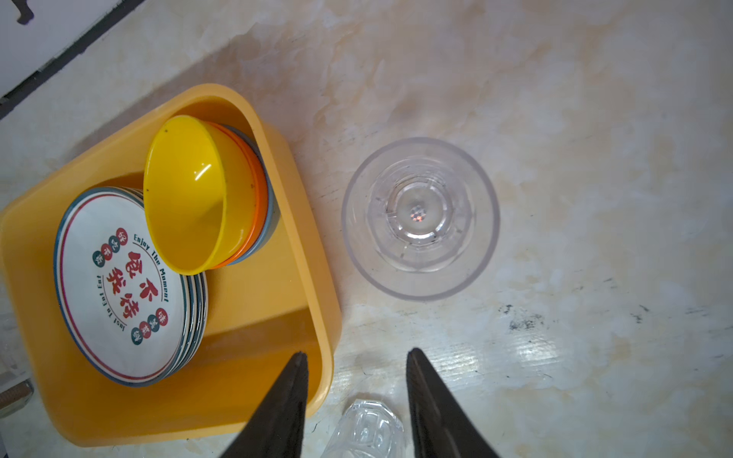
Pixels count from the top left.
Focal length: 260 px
* **the yellow-orange plastic bin at x=273, y=304 left-right relation to gripper:** Left.
* **the yellow-orange plastic bin at x=273, y=304 ahead of fingertips along the tool axis:** 14.2 centimetres.
